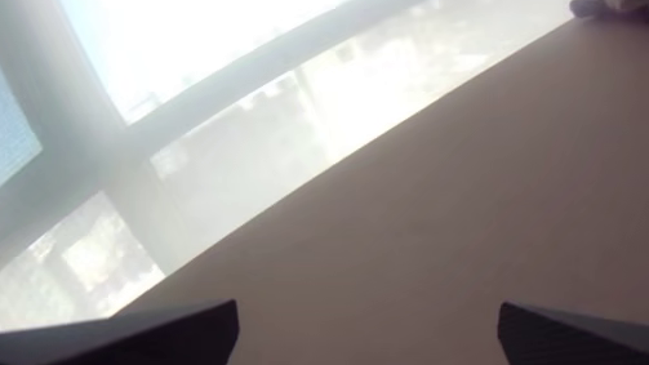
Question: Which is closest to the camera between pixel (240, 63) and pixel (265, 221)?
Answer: Pixel (265, 221).

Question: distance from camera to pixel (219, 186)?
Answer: Roughly 69.2 centimetres.

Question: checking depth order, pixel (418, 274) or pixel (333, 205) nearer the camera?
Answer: Pixel (418, 274).

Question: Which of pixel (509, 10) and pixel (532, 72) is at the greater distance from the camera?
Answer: Pixel (509, 10).

